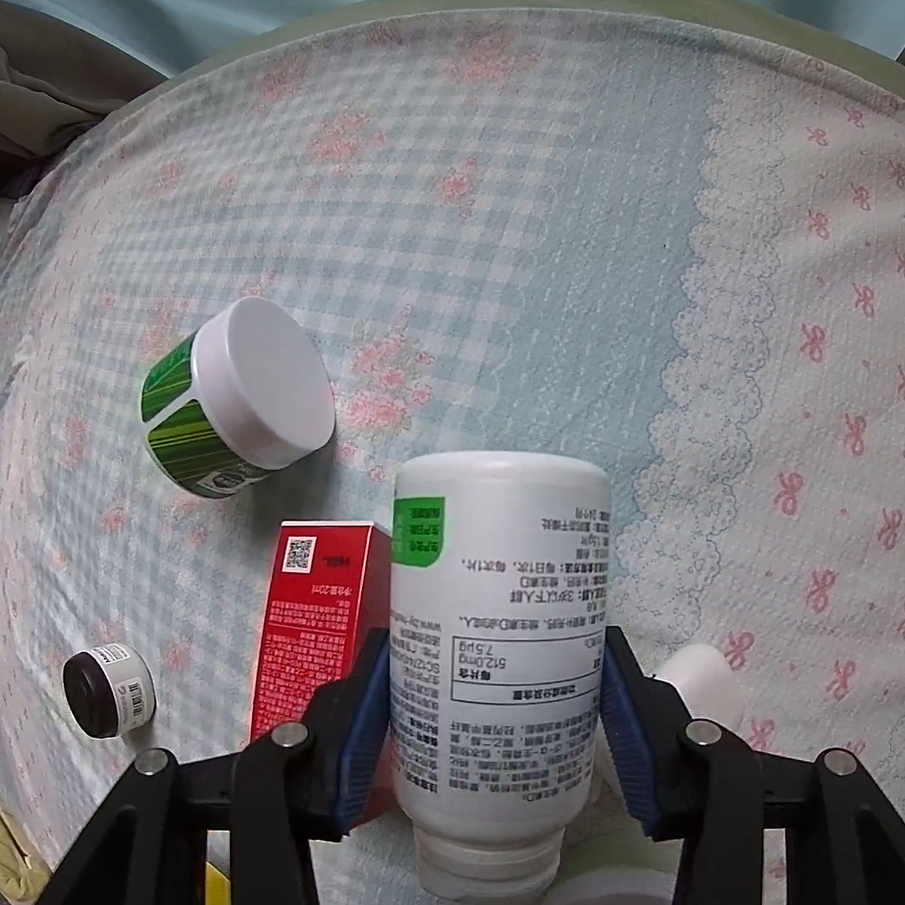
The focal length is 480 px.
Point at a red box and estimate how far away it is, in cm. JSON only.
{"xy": [330, 571], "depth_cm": 15.3}
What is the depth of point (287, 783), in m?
0.07
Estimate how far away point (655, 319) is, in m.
0.17
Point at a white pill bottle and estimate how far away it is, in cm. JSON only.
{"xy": [500, 539], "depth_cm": 8.7}
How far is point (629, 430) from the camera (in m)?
0.17
